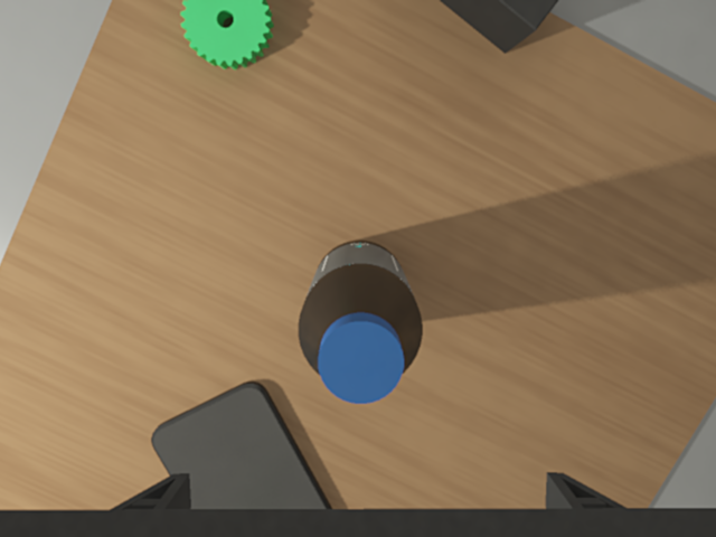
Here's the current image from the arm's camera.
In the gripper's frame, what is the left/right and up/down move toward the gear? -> Left 71 millimeters / up 122 millimeters.
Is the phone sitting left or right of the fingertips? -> Left.
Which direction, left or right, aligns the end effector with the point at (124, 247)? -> Left.
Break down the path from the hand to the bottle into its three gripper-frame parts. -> Left 2 millimeters / up 6 millimeters / forward 106 millimeters.
